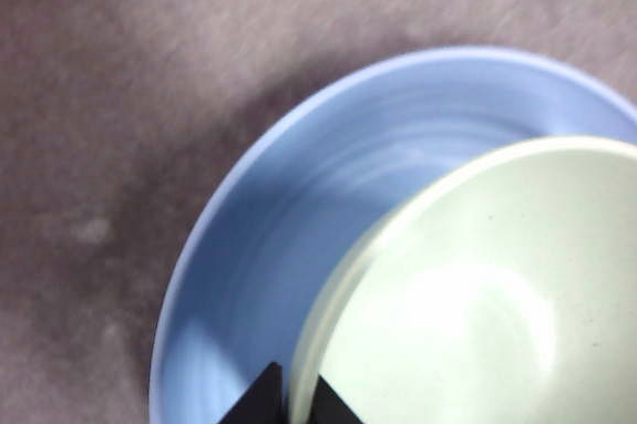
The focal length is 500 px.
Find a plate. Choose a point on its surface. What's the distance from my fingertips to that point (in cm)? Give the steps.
Where the fingertips would meet: at (294, 377), depth ≈ 12.3 cm
Plate: at (250, 268), depth ≈ 15.2 cm
Ahead = object depth - fingertip depth = 15.2 - 12.3 = 2.9 cm
Right of the fingertips ≈ -1.3 cm
Down from the fingertips ≈ -2.6 cm
Straight-line distance = √(ahead² + right² + down²) = √(2.9² + (-1.3)² + (-2.6)²) = 4.1 cm
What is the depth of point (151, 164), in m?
0.15
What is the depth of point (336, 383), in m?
0.14
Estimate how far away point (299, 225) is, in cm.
15.9
